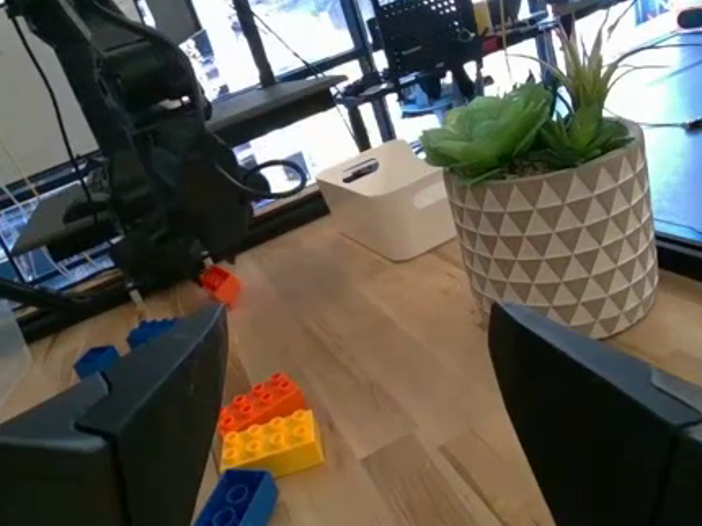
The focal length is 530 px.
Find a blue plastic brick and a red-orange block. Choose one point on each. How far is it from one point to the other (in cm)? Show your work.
Blue plastic brick: pixel (247, 495), depth ≈ 30.6 cm
Red-orange block: pixel (273, 401), depth ≈ 38.3 cm
Gap across the image ≈ 3.2 cm
Depth gap = 38.3 - 30.6 = 7.7 cm
Total distance = √(gap across the image² + depth gap²) = √(3.2² + 7.7²) = 8.3 cm
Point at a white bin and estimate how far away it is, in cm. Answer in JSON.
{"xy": [410, 229], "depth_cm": 55.1}
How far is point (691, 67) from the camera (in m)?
3.694
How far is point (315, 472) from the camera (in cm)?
33.2
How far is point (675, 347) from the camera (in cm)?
33.3
